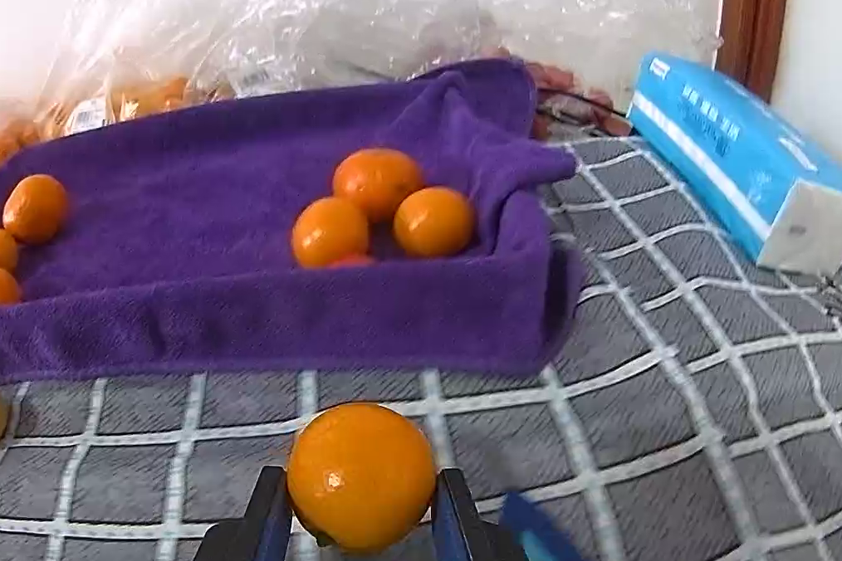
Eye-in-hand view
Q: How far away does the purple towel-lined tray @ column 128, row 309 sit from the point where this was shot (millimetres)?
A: 165 millimetres
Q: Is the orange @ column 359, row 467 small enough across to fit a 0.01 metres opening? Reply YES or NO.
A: NO
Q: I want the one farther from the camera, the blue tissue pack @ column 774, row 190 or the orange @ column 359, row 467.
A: The blue tissue pack
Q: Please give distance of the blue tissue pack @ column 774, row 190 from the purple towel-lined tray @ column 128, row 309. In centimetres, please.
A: 28.0 centimetres
